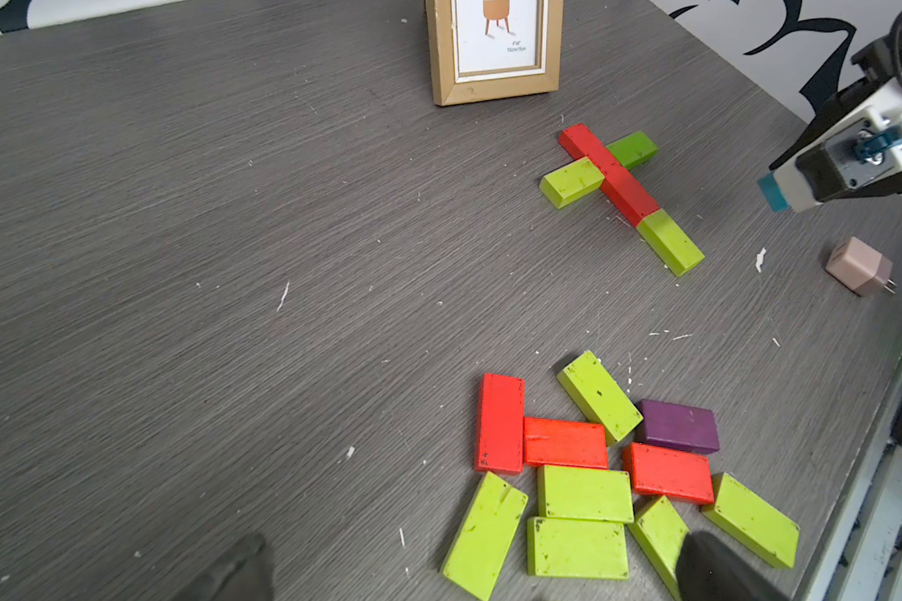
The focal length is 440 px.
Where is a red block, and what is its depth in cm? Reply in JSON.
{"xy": [668, 471], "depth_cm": 29.4}
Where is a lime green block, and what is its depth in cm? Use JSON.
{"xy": [750, 520], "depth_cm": 29.1}
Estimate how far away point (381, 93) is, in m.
0.438
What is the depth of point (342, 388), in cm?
29.2
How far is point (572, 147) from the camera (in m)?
0.443
